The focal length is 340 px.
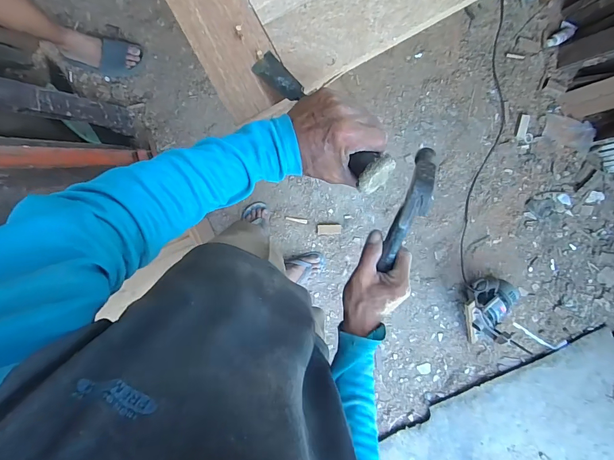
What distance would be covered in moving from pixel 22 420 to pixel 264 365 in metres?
0.17

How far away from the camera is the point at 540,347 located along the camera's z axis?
150.2 cm

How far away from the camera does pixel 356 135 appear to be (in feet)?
1.15

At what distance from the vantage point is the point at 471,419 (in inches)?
59.63

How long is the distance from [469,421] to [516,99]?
140.1cm

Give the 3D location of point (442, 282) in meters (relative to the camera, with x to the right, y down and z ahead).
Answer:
(0.568, 0.220, 1.432)

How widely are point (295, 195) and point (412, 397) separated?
1.00 metres

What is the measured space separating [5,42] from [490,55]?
174.7 cm

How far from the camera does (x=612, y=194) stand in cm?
143.4

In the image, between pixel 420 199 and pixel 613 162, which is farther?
pixel 613 162

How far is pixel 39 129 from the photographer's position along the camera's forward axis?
1133 millimetres

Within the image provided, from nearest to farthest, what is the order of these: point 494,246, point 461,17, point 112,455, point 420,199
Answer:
point 112,455, point 420,199, point 461,17, point 494,246

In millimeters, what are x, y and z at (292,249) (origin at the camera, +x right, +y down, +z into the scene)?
(-58, 78, 1355)

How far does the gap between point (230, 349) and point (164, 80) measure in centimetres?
127.2

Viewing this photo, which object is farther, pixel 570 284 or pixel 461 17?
pixel 570 284

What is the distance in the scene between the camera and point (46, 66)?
1239 mm

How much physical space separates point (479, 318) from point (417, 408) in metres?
0.50

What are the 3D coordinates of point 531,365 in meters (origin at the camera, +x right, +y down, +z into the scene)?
(0.986, 0.596, 1.494)

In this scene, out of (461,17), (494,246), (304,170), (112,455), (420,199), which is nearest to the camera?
(112,455)

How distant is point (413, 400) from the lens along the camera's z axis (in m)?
1.48

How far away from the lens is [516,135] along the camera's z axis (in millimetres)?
1407

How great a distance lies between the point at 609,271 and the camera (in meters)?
1.52
